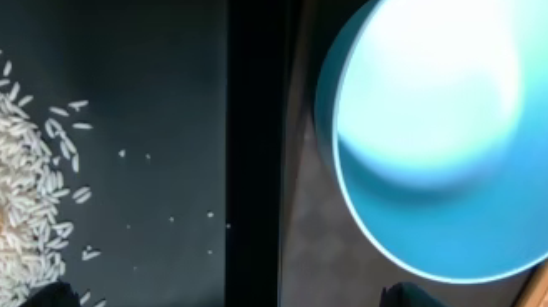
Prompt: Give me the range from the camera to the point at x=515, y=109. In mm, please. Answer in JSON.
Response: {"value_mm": 243}

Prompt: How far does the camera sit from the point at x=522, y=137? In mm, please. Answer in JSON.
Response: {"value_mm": 241}

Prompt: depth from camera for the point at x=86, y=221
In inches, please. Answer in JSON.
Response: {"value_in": 7.9}

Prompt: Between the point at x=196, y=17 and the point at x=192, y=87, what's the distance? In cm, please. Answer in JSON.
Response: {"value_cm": 2.6}

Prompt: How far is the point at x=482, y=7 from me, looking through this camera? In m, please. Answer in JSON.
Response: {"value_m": 0.227}

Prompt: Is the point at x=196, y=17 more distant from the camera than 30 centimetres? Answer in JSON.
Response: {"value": false}

